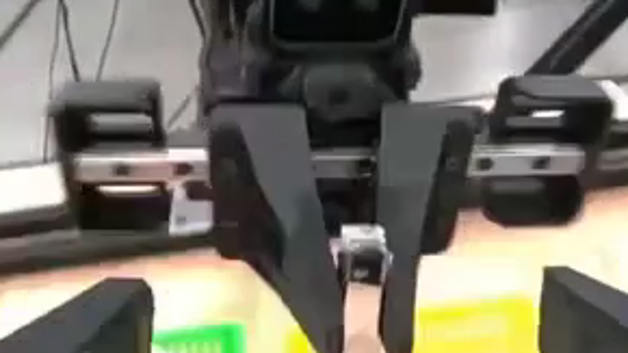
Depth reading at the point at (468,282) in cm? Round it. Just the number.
50
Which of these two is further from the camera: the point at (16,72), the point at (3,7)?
point at (3,7)
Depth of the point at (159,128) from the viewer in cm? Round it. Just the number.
23
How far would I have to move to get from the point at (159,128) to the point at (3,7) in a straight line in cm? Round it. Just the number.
437
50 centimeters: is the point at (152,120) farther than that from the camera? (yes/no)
No
